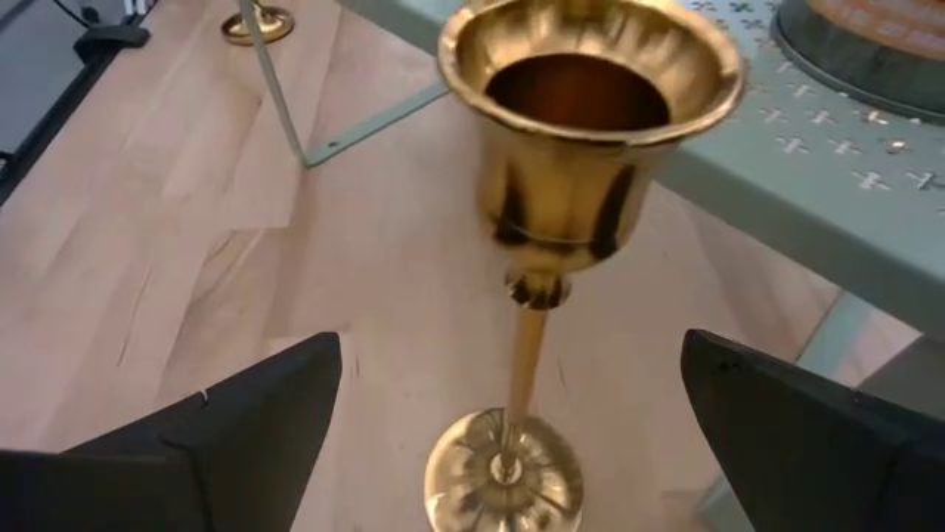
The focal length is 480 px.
Query: Which horizontal direction in the frame leads the candle stick holder at x=595, y=80 to the orange label at x=913, y=34?
(A) right
(B) left
Result: (A)
Query: Relative to where the orange label at x=913, y=34 is, is the candle stick holder at x=595, y=80 farther from the lens or closer to it?
(A) farther
(B) closer
Result: (B)
